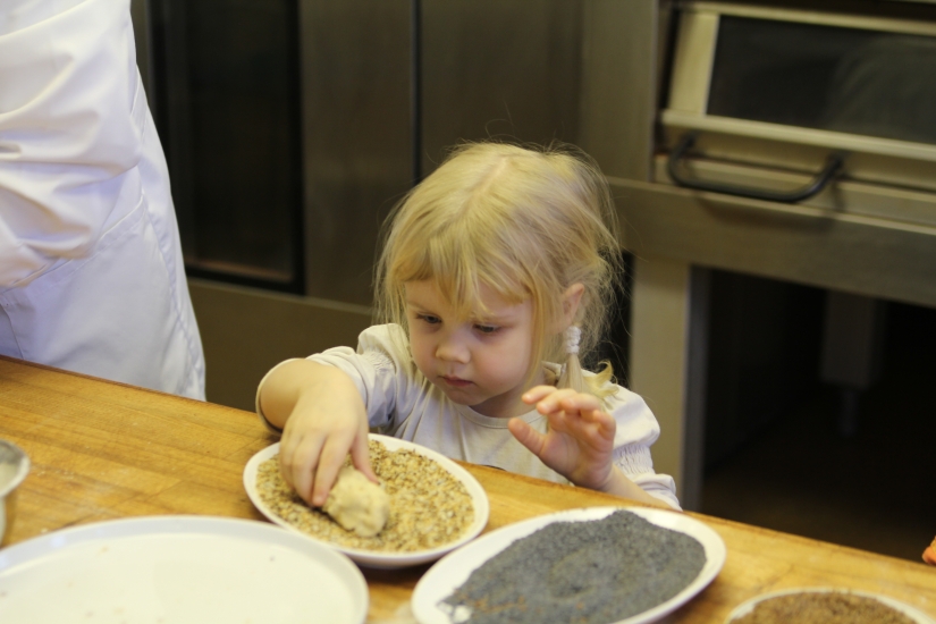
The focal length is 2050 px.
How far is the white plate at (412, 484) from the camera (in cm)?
187.4
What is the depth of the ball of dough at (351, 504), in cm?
185.1
